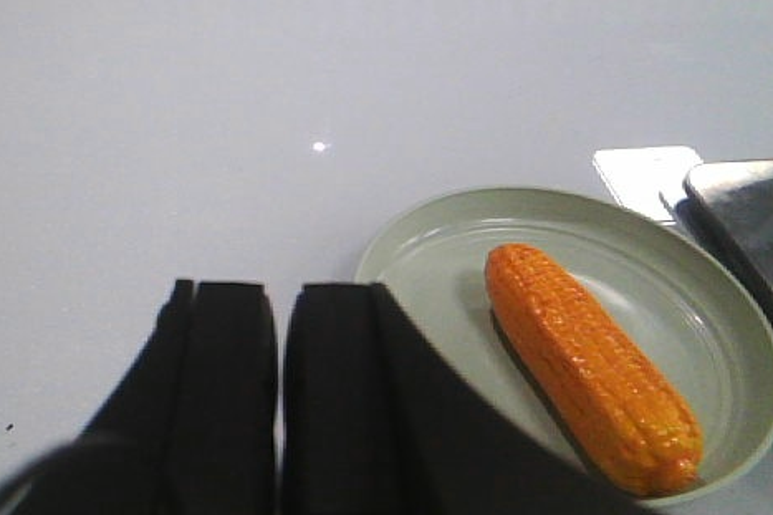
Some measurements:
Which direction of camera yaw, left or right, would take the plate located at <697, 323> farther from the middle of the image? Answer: left
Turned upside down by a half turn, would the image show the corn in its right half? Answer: no
